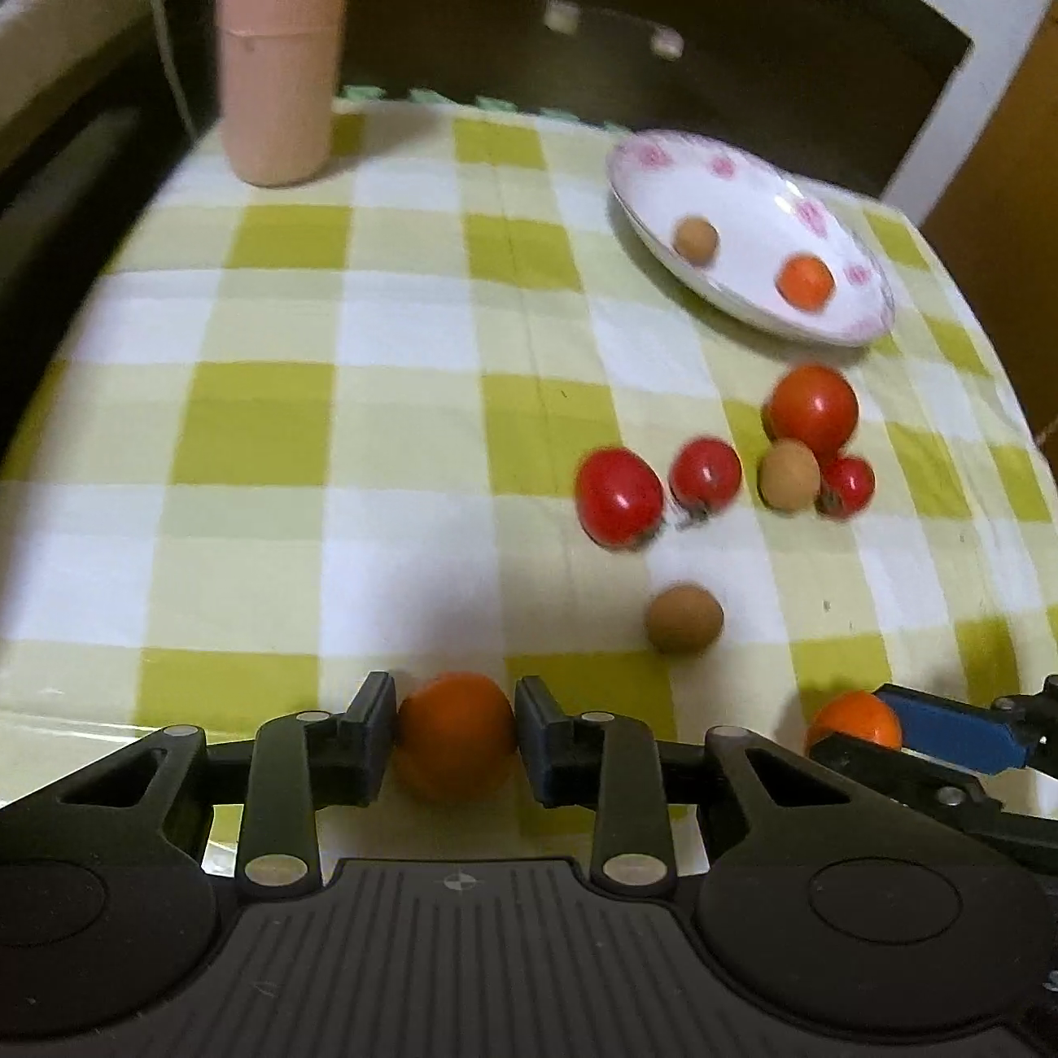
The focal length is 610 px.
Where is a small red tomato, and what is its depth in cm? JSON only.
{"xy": [616, 490], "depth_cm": 19.3}
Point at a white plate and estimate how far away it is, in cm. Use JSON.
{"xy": [666, 177], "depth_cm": 30.8}
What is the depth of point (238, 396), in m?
0.212
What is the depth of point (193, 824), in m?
0.078
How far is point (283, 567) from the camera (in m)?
0.187
